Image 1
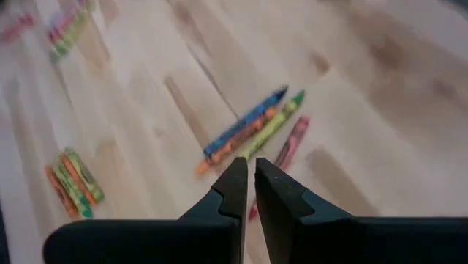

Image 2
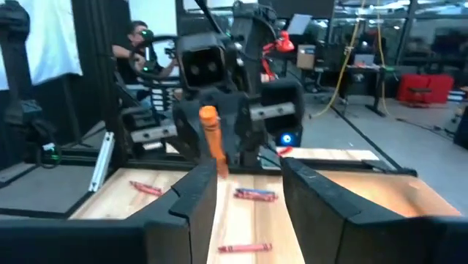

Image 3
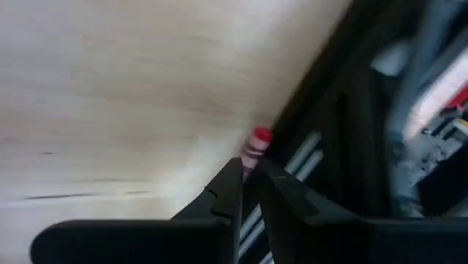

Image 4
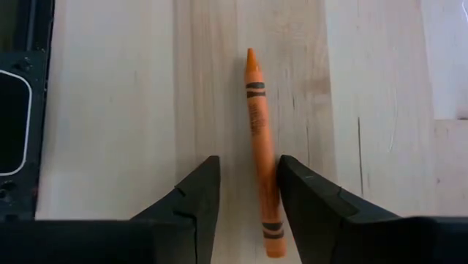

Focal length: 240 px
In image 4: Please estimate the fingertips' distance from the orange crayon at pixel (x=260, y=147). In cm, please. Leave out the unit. 1.9
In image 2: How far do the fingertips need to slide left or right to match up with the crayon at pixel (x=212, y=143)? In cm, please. left 2.4
